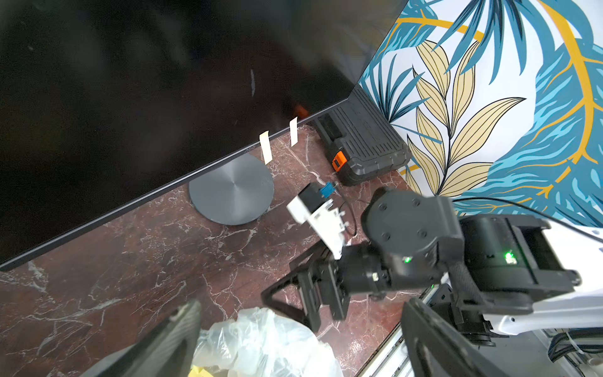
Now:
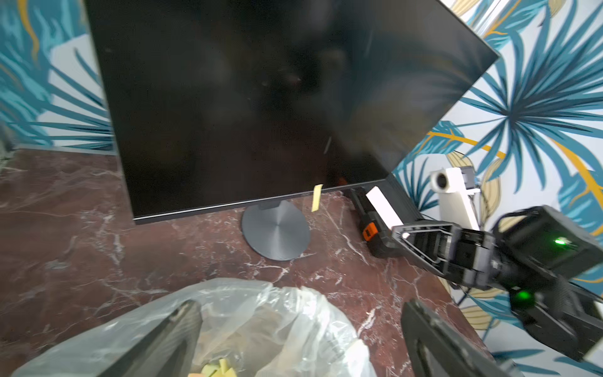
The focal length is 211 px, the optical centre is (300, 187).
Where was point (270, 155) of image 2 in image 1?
[160, 127]
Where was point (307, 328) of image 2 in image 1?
[254, 362]
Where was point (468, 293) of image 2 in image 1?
[438, 195]
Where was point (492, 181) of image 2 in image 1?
[467, 73]
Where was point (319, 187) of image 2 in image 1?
[266, 134]
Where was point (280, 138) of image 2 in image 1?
[160, 98]
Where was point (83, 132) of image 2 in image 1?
out of view
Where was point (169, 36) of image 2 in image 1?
out of view
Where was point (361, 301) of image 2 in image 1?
hidden
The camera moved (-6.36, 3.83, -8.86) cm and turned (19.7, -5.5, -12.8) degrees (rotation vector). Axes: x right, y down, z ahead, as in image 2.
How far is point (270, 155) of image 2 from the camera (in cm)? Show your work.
In image 1: (160, 127)
Lens distortion: small
Corrected for the turn = (160, 127) rotated by (-19.7, 5.5, 12.8) degrees = (201, 178)
Disparity in x = 201 - 270 = -69 px
Pixels from centre = 201 - 300 = -99 px
Depth = (focal length · move right - pixels from centre · move ahead) / disparity = (211 · (-6.36) - (-99) · (-8.86)) / (-69) = (-1341.96 - 877.14) / (-69) = -2219.1 / (-69) = 32.2 cm
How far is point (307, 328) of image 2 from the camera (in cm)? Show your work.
In image 1: (254, 362)
Lens distortion: small, but non-square pixels can throw off triangulation
Depth by eye ≈ 21.1 cm
